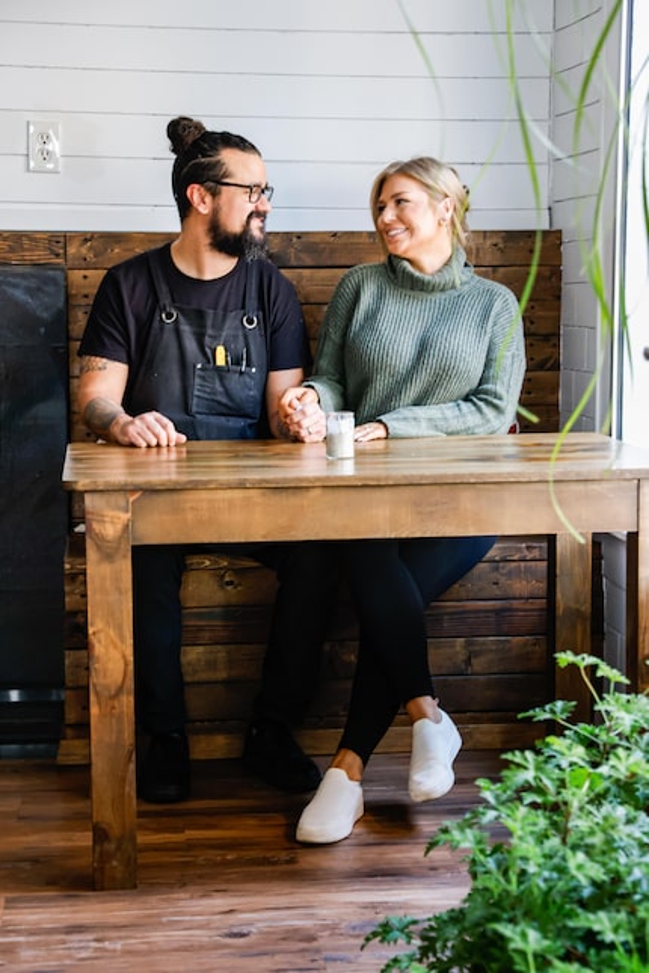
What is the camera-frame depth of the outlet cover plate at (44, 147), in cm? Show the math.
Opposite edges: (43, 121), (43, 173)
True size parallel to the image plane ≈ 13.6 cm
Apparent size = 173 − 121 = 52 px
Focal length ≈ 1390 px
Depth = focal length × true size ÷ apparent size = 1390 × 13.6 ÷ 52 = 363.5 cm
